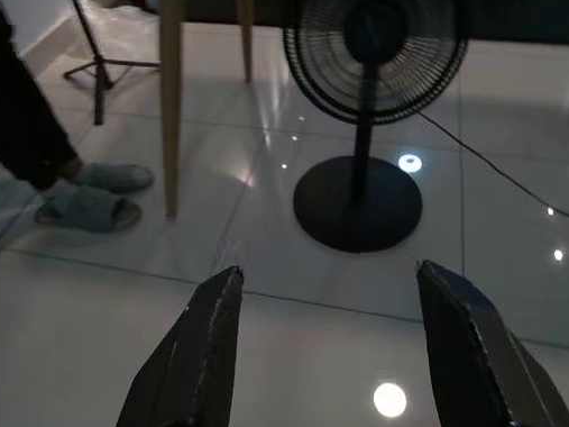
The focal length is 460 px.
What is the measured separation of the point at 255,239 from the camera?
42.33 inches

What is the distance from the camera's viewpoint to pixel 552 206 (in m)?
1.113

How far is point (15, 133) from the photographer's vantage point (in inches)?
39.48

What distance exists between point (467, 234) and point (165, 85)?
0.747m

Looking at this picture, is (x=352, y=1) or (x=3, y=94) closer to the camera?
(x=352, y=1)

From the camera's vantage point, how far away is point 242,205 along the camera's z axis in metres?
1.159

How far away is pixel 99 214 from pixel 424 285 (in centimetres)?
109.9

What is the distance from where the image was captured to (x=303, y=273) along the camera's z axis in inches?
39.41

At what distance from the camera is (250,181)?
1218mm

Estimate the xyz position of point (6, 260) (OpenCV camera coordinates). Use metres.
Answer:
(-0.652, 0.109, 1.072)

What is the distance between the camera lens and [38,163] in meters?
1.071

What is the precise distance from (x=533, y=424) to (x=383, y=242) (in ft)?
3.258

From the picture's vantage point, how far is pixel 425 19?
80.6cm

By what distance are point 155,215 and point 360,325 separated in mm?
578

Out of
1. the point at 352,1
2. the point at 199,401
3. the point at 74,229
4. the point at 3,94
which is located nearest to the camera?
the point at 199,401

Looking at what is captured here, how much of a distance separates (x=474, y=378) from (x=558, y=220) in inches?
46.60

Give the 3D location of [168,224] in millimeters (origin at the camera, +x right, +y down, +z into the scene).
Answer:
(-283, 26, 1127)

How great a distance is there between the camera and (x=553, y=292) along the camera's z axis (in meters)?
0.941

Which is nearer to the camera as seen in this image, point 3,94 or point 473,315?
point 473,315

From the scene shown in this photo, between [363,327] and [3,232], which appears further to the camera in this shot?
[3,232]

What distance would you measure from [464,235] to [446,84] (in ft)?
1.281

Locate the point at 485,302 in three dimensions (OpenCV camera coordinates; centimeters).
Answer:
(3.7, 1.7, 8.3)

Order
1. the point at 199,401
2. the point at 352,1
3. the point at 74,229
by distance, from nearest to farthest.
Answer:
1. the point at 199,401
2. the point at 352,1
3. the point at 74,229
